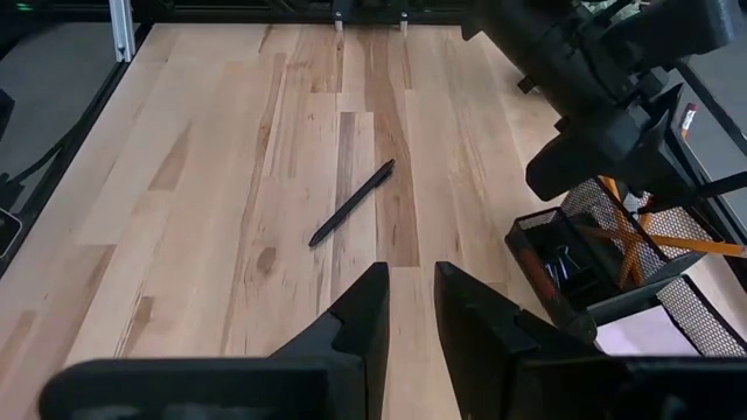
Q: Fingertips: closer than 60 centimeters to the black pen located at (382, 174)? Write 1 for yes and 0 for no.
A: 1
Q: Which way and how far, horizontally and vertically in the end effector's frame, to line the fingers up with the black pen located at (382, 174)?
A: left: 1.0 centimeters and down: 5.8 centimeters
